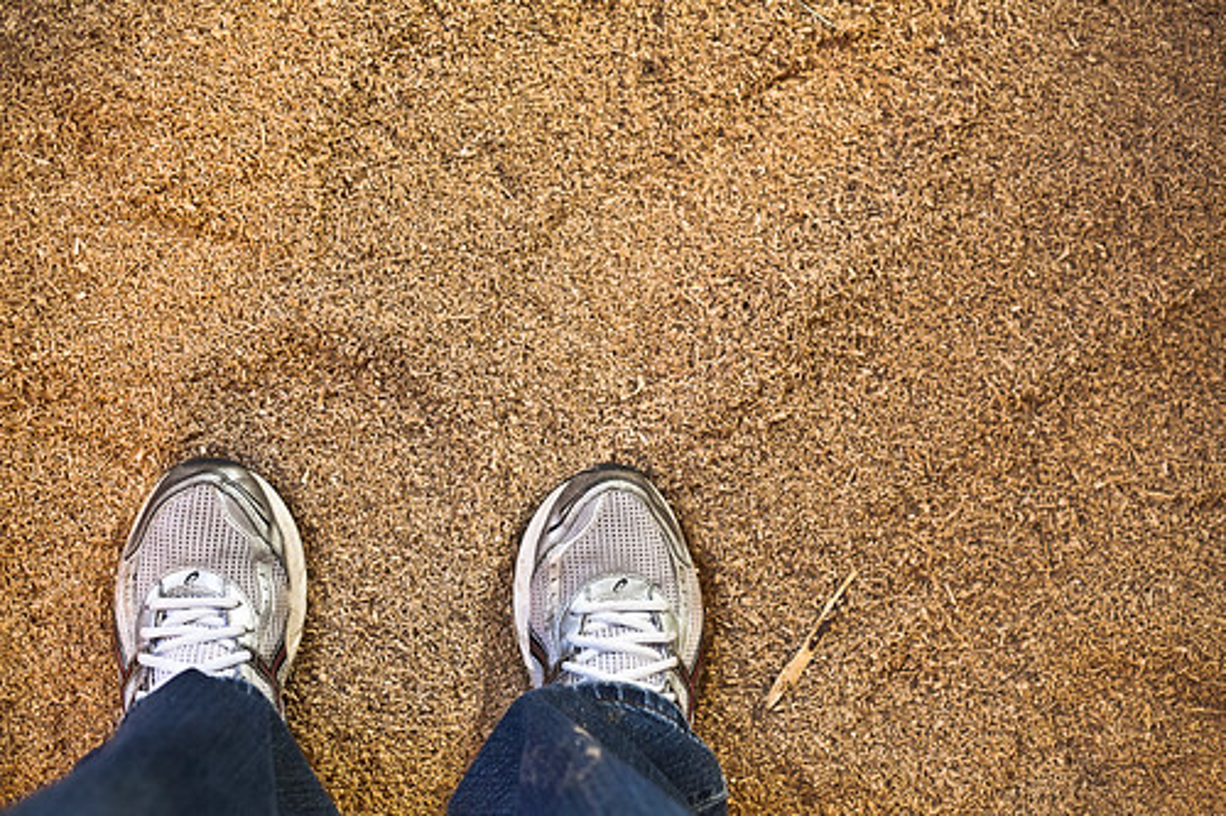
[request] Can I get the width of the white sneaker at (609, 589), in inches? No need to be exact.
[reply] 4 in, roughly.
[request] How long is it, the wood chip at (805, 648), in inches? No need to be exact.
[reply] It measures roughly 4 in.
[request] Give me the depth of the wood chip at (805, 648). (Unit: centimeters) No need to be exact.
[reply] Somewhere near 71 cm.
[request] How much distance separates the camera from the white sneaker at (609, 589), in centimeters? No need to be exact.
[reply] The white sneaker at (609, 589) sits about 69 cm away.
